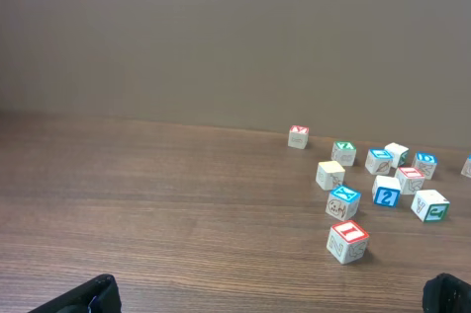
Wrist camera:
How far are the pincers' tips from the pale cube at x=348, y=239?
Options: 5 inches | 17 inches | 3 inches | 10 inches

10 inches

